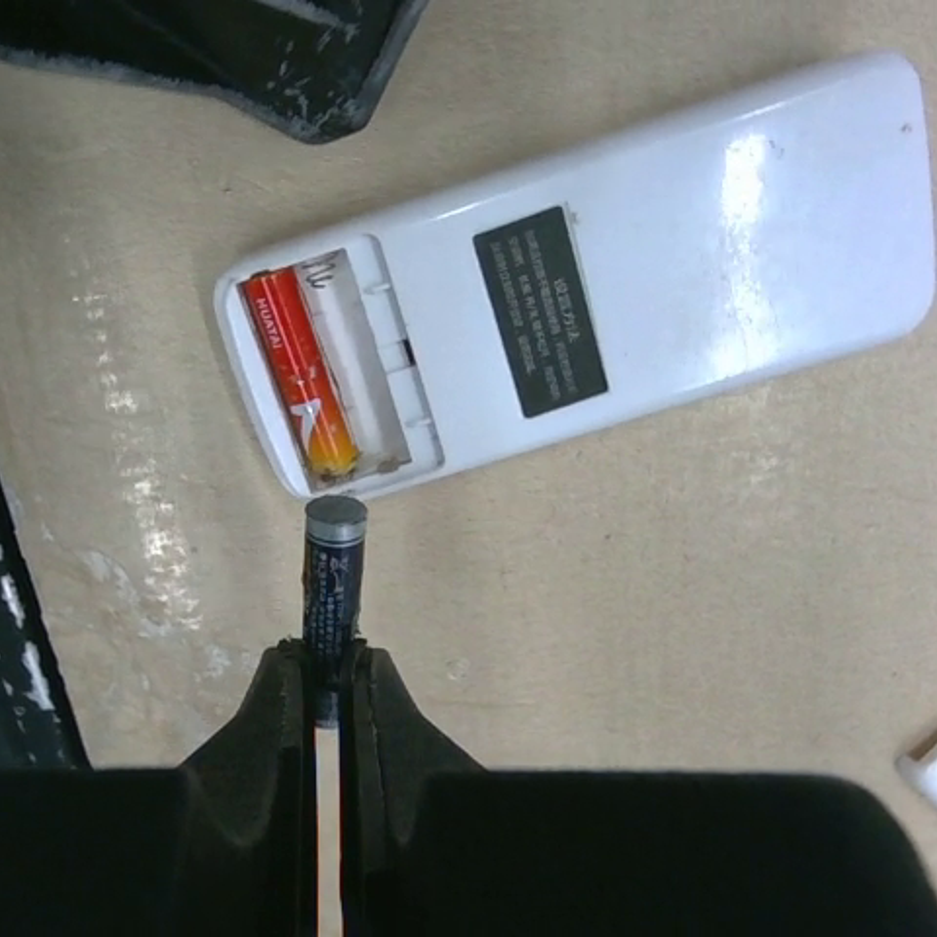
width check, the remote control at pixel column 652, row 254 vs 3cm: is it wider
=> yes
I'd like the real length of the black label at pixel column 541, row 284, please. Round it. Tell me briefly.
=> 4cm or so.
how long is the remote control at pixel column 652, row 254
Round it. Tell me briefly.
=> Maybe 13cm.
